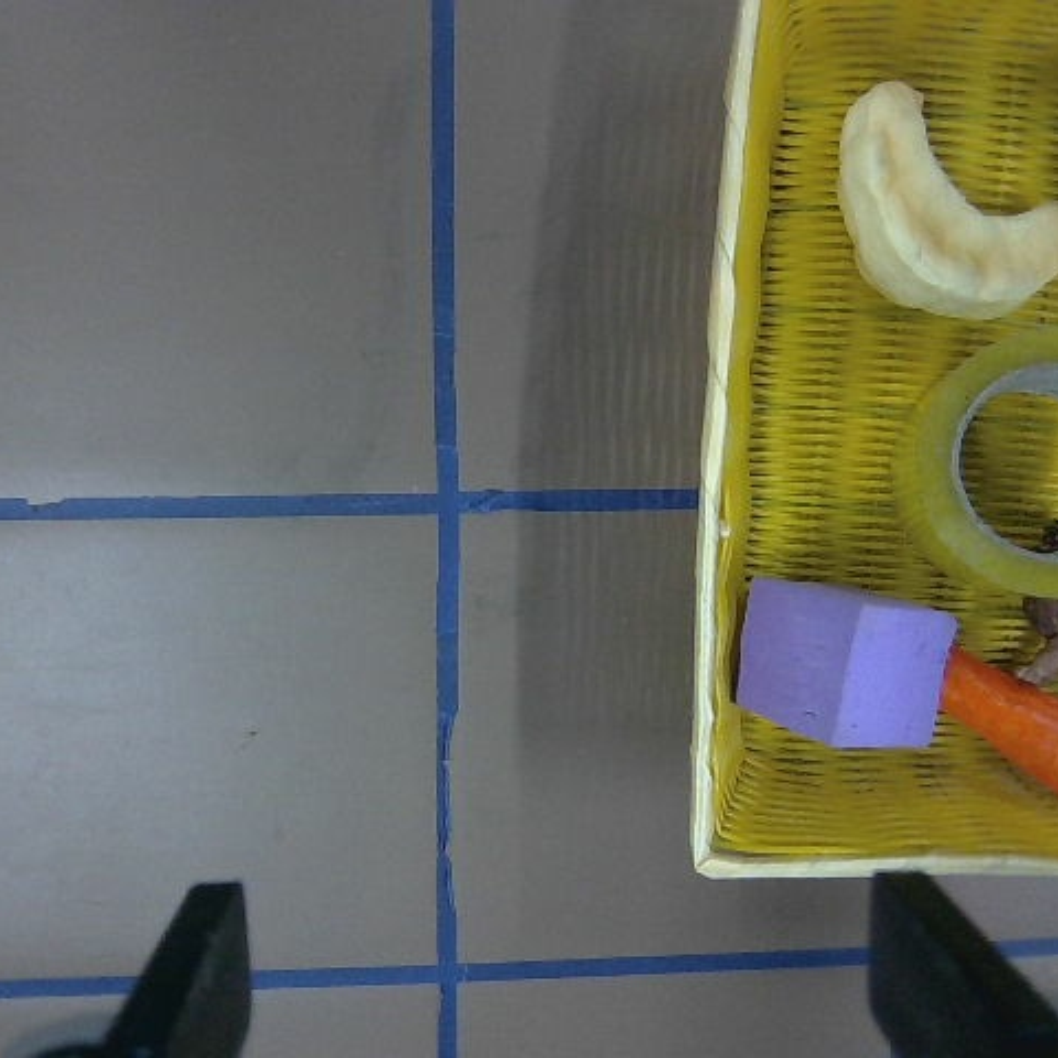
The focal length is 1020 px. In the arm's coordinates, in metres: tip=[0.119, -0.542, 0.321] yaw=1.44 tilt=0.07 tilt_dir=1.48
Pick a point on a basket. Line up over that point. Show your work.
Basket: pixel (821, 369)
Going straight down, the gripper lands at: (463, 588)
Error right in the picture ≈ 0.163 m
Error up in the picture ≈ 0.096 m
Picture right, in the arm's axes = (cos(yaw), sin(yaw)) = (cos(1.44), sin(1.44)) = (0.130, 0.991)
Picture up, in the arm's axes = (-sin(yaw), cos(yaw)) = (-0.991, 0.130)
Move = error right * picture right + error up * picture up = 0.163 * (0.130, 0.991) + 0.096 * (-0.991, 0.130) = (-0.074, 0.174) m
Goal = tip + move = (0.119, -0.542) + (-0.074, 0.174) = (0.045, -0.368) m
Distance to move = sqrt((-0.074)^2 + 0.174^2) = 0.189 m
Lined up before moving (within 0.02 m)? 0.189 >= 0.02, so no
